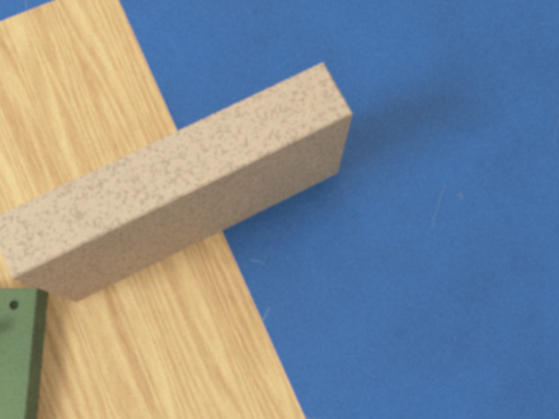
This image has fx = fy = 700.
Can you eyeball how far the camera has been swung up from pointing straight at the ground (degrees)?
14
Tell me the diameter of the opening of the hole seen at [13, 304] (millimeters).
4
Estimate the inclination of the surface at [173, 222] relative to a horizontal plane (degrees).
90
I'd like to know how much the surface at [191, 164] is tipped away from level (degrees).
0
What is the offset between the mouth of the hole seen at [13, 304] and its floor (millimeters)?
3
